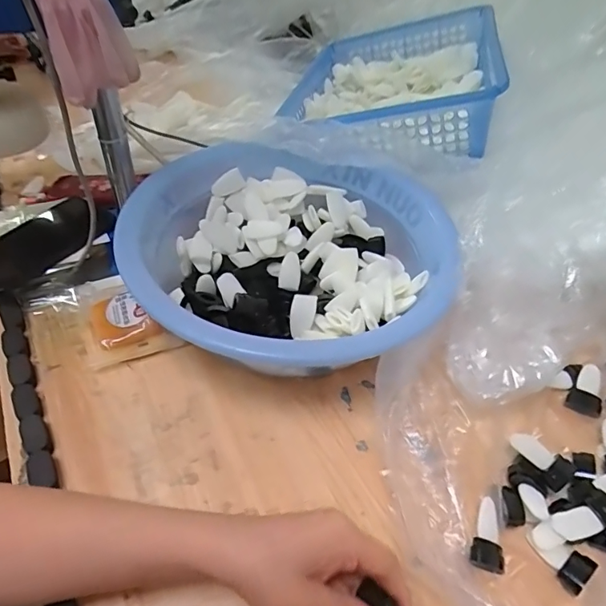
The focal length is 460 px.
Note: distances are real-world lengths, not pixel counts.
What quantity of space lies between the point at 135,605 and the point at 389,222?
18.39 inches

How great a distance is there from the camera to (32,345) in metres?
0.481

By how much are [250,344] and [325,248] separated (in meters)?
0.227

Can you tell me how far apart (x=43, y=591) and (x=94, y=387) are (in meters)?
0.201

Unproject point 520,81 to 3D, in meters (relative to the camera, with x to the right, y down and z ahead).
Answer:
(0.326, -0.332, 0.685)

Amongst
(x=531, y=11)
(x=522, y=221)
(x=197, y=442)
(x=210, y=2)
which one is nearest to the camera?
(x=197, y=442)

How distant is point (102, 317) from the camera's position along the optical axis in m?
0.478

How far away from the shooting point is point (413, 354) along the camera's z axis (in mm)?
387

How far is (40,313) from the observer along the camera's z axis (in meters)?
0.512

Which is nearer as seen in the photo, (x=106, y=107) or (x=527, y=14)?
(x=106, y=107)

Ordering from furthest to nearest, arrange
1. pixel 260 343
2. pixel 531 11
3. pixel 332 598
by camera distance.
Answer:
pixel 531 11 > pixel 260 343 > pixel 332 598

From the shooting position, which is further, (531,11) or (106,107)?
(531,11)

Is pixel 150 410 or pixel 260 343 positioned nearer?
pixel 260 343

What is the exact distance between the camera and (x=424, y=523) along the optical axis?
37.4 cm

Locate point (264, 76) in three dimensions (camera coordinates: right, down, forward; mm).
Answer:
(-77, -456, 921)

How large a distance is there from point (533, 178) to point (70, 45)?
1.685ft

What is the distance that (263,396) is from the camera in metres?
0.457

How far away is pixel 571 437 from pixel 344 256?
0.299 m

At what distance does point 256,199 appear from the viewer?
0.597 m

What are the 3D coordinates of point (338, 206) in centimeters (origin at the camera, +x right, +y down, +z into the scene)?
(4.6, -12.4, 58.6)

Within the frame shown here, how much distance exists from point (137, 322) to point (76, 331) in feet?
0.269

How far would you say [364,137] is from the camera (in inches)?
23.09

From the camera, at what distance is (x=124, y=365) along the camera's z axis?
469 millimetres
